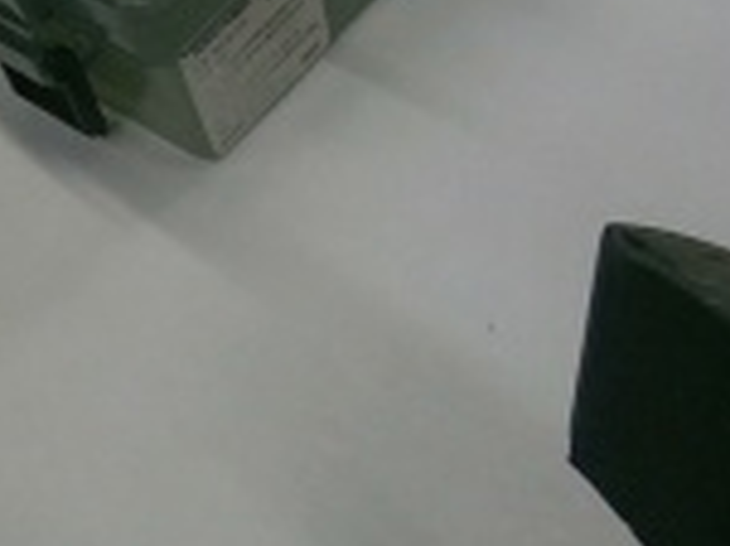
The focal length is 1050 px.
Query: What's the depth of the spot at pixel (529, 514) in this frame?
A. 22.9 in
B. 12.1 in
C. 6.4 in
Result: C.
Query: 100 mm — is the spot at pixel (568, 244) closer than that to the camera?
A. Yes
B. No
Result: B.
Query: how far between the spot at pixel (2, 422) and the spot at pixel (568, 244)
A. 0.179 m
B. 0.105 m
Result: B.
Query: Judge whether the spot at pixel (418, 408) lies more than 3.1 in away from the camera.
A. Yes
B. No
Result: A.
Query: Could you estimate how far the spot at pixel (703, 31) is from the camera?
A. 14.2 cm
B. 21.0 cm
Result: B.
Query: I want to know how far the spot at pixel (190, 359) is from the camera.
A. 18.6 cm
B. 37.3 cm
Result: A.
